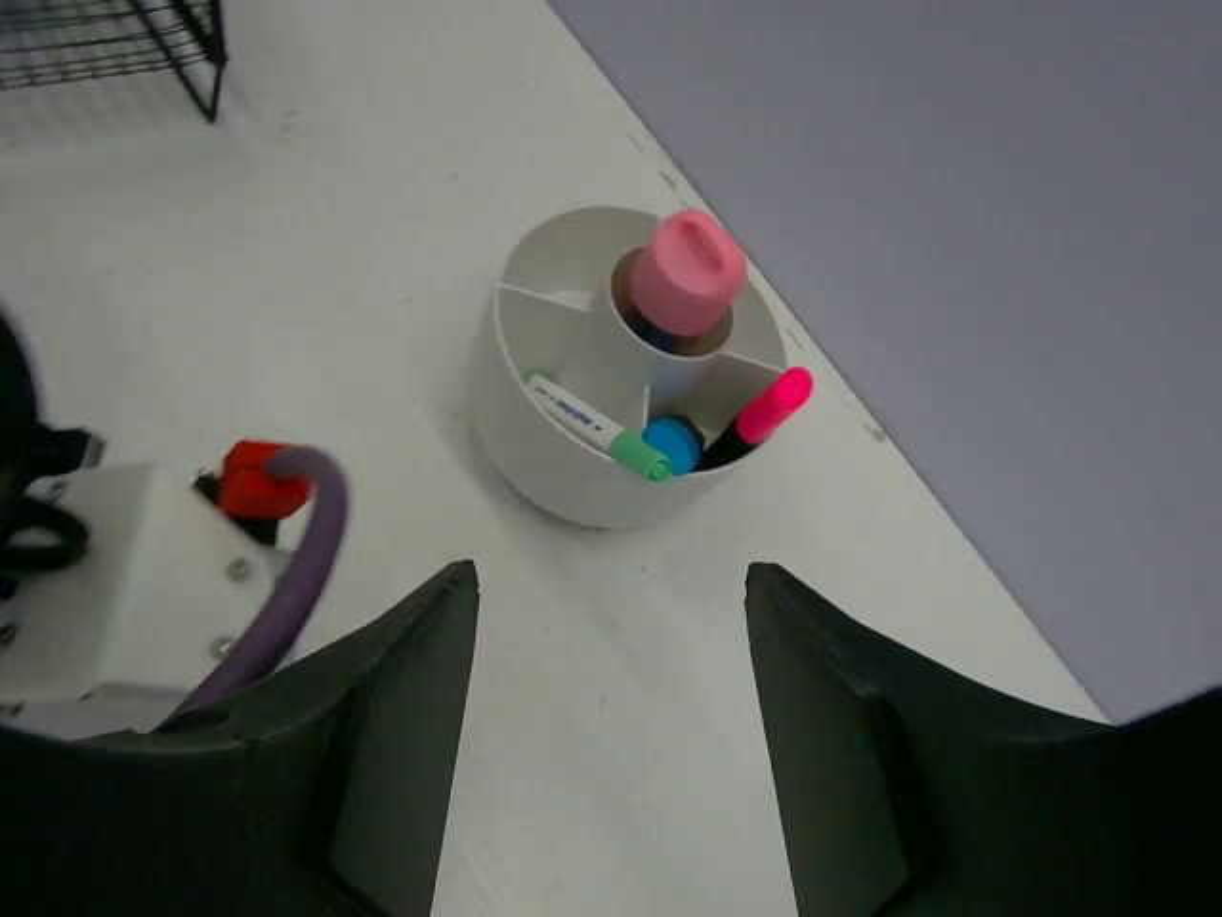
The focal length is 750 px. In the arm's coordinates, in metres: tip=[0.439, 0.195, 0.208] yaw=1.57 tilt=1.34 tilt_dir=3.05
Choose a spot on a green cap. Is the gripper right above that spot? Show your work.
Green cap: at (634, 453)
Spot straight below the gripper: (434, 734)
Error right in the image ≈ 0.052 m
Error up in the image ≈ 0.094 m
Image right, in the arm's axes = (cos(yaw), sin(yaw)) = (cos(1.57), sin(1.57)) = (0.001, 1.000)
Image up, in the arm's axes = (-sin(yaw), cos(yaw)) = (-1.000, 0.001)
Move = error right · image right + error up · image up = 0.052 · (0.001, 1.000) + 0.094 · (-1.000, 0.001) = (-0.094, 0.052) m
Goal = tip + move = (0.439, 0.195) + (-0.094, 0.052) = (0.345, 0.247) m
Distance to move = √((-0.094)² + 0.052²) = 0.107 m
Lined up (within 0.02 m)? 0.107 ≥ 0.02, so no
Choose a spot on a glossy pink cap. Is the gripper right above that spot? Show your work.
Glossy pink cap: at (690, 272)
Spot straight below the gripper: (434, 734)
Error right in the image ≈ 0.058 m
Error up in the image ≈ 0.152 m
Image right, in the arm's axes = (cos(yaw), sin(yaw)) = (cos(1.57), sin(1.57)) = (0.001, 1.000)
Image up, in the arm's axes = (-sin(yaw), cos(yaw)) = (-1.000, 0.001)
Move = error right · image right + error up · image up = 0.058 · (0.001, 1.000) + 0.152 · (-1.000, 0.001) = (-0.152, 0.058) m
Goal = tip + move = (0.439, 0.195) + (-0.152, 0.058) = (0.287, 0.253) m
Distance to move = √((-0.152)² + 0.058²) = 0.163 m
Lined up (within 0.02 m)? 0.163 ≥ 0.02, so no
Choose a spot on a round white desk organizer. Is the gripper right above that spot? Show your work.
Round white desk organizer: at (554, 323)
Spot straight below the gripper: (434, 734)
Error right in the image ≈ 0.023 m
Error up in the image ≈ 0.165 m
Image right, in the arm's axes = (cos(yaw), sin(yaw)) = (cos(1.57), sin(1.57)) = (0.001, 1.000)
Image up, in the arm's axes = (-sin(yaw), cos(yaw)) = (-1.000, 0.001)
Move = error right · image right + error up · image up = 0.023 · (0.001, 1.000) + 0.165 · (-1.000, 0.001) = (-0.165, 0.023) m
Goal = tip + move = (0.439, 0.195) + (-0.165, 0.023) = (0.274, 0.218) m
Distance to move = √((-0.165)² + 0.023²) = 0.167 m
Lined up (within 0.02 m)? 0.167 ≥ 0.02, so no
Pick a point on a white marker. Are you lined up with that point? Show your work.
White marker: at (575, 415)
Spot straight below the gripper: (434, 734)
Error right in the image ≈ 0.037 m
Error up in the image ≈ 0.126 m
Image right, in the arm's axes = (cos(yaw), sin(yaw)) = (cos(1.57), sin(1.57)) = (0.001, 1.000)
Image up, in the arm's axes = (-sin(yaw), cos(yaw)) = (-1.000, 0.001)
Move = error right · image right + error up · image up = 0.037 · (0.001, 1.000) + 0.126 · (-1.000, 0.001) = (-0.126, 0.037) m
Goal = tip + move = (0.439, 0.195) + (-0.126, 0.037) = (0.313, 0.232) m
Distance to move = √((-0.126)² + 0.037²) = 0.131 m
Lined up (within 0.02 m)? 0.131 ≥ 0.02, so no
